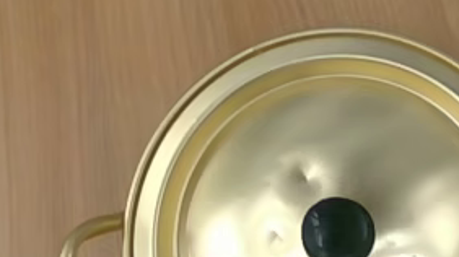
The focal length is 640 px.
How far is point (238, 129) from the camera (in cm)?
27.9
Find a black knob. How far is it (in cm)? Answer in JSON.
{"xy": [340, 233], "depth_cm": 22.4}
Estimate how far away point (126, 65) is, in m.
0.363
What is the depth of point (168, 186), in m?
0.272
